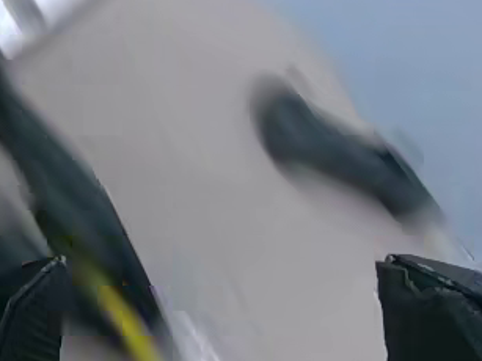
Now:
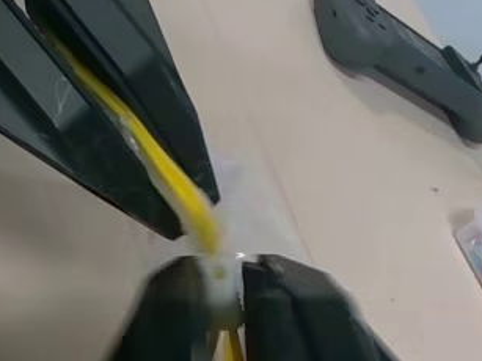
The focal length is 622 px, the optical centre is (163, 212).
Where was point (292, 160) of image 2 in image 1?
[241, 256]
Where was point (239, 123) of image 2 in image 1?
[192, 226]
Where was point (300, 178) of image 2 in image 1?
[249, 271]
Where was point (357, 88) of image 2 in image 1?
[296, 183]
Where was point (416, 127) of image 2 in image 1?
[353, 214]
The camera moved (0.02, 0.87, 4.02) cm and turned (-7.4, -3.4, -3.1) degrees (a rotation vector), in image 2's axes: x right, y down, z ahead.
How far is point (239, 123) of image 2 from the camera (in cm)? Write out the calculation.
Same point in image 1: (192, 226)
Lens distortion: small
Without the rotation = (192, 226) rotated by (7.4, 3.4, 3.1) degrees = (231, 148)
Parallax in y = 148 - 123 = 25 px
Pixels from centre = 148 - 212 = -64 px
Depth = (focal length * move down - pixels from centre * move ahead) / parallax = (622 * 0.87 - (-64) * 4.02) / 25 = (541.14 - (-257.28)) / 25 = 798.42 / 25 = 31.9 cm
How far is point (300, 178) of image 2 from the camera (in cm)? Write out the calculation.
Same point in image 1: (249, 271)
Lens distortion: small
Without the rotation = (249, 271) rotated by (7.4, 3.4, 3.1) degrees = (285, 196)
Parallax in y = 196 - 178 = 18 px
Pixels from centre = 196 - 212 = -16 px
Depth = (focal length * move down - pixels from centre * move ahead) / parallax = (622 * 0.87 - (-16) * 4.02) / 18 = (541.14 - (-64.32)) / 18 = 605.46 / 18 = 33.6 cm
